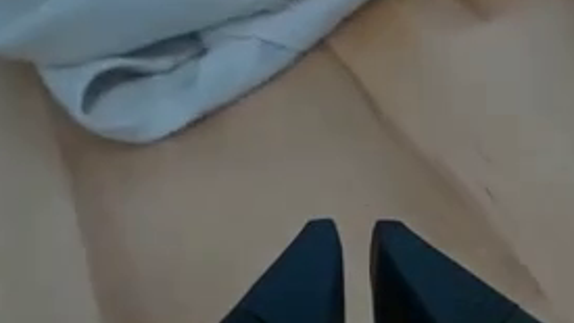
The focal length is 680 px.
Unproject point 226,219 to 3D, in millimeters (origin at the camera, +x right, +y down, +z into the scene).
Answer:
(-24, 23, 266)

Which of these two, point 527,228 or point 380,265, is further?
point 527,228

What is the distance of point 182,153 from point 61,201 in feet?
0.179

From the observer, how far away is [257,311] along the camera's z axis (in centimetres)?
7.3

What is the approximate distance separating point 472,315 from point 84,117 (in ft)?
0.826

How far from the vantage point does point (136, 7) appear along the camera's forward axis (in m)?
0.301

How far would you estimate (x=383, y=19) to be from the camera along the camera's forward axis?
1.117ft

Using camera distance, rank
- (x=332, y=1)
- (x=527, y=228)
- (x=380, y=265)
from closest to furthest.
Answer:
1. (x=380, y=265)
2. (x=527, y=228)
3. (x=332, y=1)

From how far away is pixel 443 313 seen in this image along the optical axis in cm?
7.2

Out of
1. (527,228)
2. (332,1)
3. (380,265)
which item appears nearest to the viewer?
(380,265)

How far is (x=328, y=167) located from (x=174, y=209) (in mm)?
65

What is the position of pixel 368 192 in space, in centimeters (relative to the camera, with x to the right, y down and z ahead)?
(3.1, 1.2, 26.4)

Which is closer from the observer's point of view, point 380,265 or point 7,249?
point 380,265

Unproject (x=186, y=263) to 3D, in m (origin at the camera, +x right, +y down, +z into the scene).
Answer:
(-0.037, 0.038, 0.255)

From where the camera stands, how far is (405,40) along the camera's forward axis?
12.82 inches

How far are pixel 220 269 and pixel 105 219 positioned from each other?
0.058 m

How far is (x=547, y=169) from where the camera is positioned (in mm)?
258

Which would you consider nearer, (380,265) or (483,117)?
(380,265)

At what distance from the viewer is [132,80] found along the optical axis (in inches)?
12.30

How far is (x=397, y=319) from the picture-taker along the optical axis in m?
0.082

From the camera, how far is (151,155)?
0.299 m

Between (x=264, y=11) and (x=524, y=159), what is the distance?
0.450 feet

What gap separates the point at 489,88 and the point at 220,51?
0.122 meters
